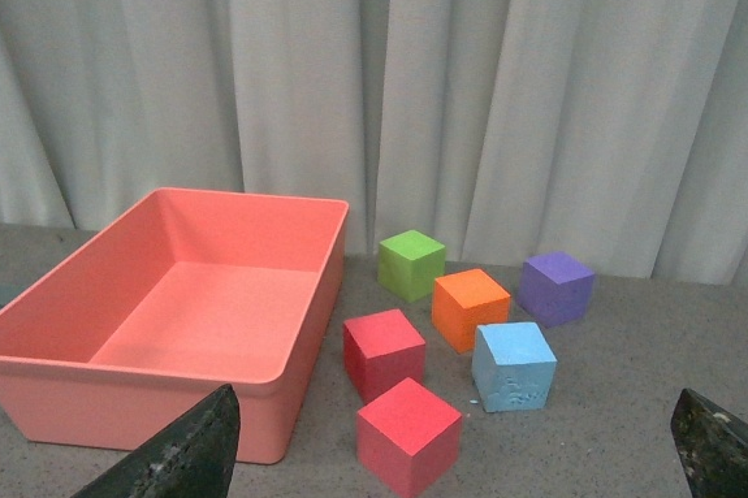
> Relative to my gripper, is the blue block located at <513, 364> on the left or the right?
Right.
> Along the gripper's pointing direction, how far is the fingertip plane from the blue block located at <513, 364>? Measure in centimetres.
29.5 cm.
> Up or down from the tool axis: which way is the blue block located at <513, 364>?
Down.
